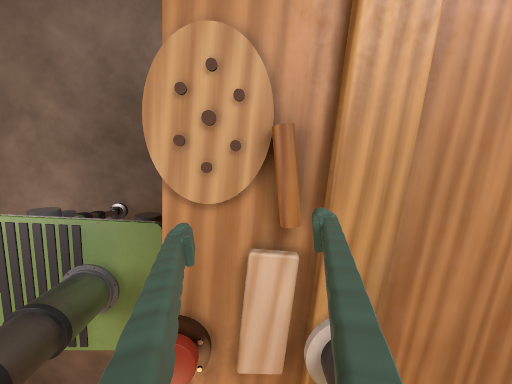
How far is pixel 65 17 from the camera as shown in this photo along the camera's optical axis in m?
0.993

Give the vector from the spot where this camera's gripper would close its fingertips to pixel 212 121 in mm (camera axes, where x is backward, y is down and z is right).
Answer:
(-130, -183, -80)

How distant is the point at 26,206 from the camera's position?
1.119 m

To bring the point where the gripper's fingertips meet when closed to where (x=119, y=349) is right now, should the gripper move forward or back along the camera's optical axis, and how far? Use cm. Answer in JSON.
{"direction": "back", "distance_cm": 15.6}

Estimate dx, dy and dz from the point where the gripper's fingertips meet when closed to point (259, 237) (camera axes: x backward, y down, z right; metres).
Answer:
(-0.186, 0.053, 0.011)

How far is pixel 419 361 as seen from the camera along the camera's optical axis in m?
0.491

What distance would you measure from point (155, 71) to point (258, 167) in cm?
26.0

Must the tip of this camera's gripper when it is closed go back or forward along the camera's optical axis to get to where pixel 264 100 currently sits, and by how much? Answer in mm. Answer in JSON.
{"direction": "forward", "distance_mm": 136}

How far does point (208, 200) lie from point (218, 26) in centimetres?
32.4

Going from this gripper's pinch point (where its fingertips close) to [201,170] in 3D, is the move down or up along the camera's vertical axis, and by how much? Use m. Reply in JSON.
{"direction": "up", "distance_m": 0.091}

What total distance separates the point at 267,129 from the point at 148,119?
9.01 inches

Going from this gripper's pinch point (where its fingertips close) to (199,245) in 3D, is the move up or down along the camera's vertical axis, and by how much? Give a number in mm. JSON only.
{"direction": "down", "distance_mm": 70}

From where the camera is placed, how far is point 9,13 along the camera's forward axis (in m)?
0.976

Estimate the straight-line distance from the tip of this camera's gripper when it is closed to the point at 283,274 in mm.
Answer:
224

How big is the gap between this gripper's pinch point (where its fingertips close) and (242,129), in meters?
0.223

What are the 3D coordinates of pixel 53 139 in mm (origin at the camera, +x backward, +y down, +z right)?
(-1075, -301, -1162)

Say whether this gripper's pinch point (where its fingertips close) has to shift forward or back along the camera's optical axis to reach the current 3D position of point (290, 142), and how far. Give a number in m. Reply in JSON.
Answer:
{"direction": "forward", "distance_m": 0.119}

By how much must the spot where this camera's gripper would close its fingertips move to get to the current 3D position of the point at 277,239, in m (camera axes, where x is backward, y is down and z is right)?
(-0.190, 0.059, 0.052)

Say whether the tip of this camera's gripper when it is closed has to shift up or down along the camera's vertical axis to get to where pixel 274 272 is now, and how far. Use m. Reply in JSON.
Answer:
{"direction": "down", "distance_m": 0.124}

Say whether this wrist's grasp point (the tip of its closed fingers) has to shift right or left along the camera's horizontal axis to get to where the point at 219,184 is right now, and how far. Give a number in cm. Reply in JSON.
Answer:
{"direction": "left", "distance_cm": 7.1}
